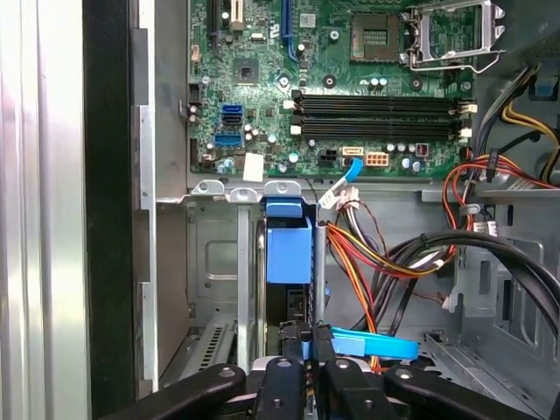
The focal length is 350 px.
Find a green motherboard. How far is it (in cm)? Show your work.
Pixel: (300, 83)
Endpoints: (189, 87), (471, 89)
Span in pixels = sqrt((471 - 189)^2 + (89 - 87)^2) = 282 px
Physical span ≈ 24.0 cm
Depth = focal length * physical span / span in pixels = 350 * 24.0 / 282 = 29.8 cm
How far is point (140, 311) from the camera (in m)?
0.15
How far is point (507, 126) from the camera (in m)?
0.31
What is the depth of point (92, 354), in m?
0.14
